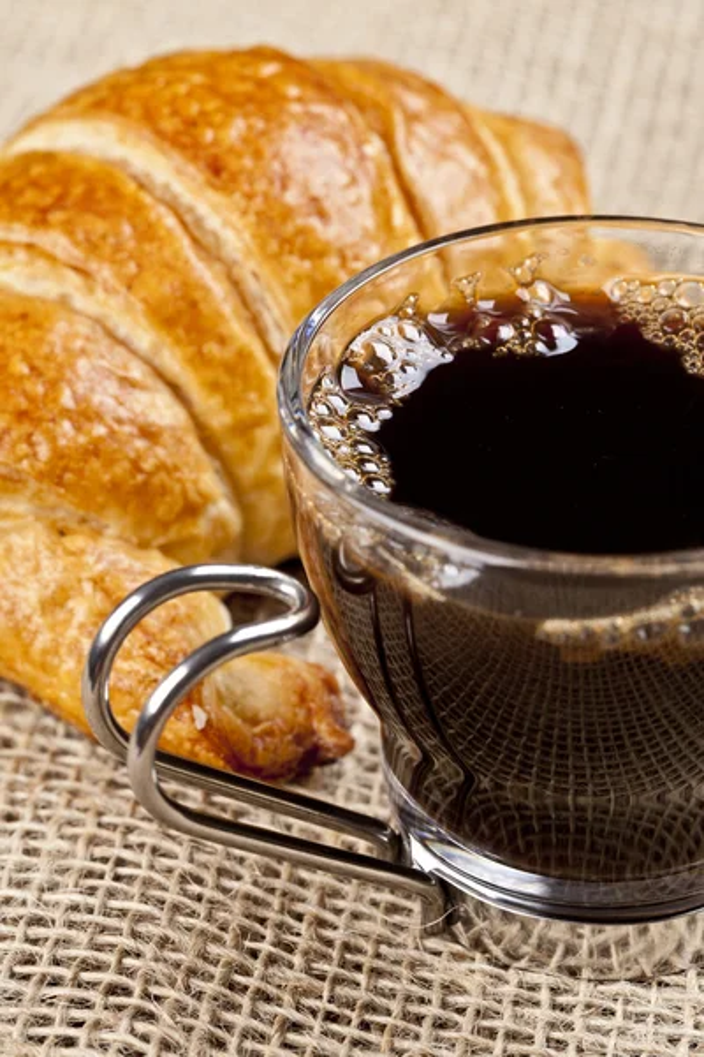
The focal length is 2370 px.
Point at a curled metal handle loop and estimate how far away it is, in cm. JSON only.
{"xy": [213, 777], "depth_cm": 26.2}
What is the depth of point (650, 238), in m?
0.288
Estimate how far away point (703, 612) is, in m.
0.235
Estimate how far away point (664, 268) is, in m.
0.289
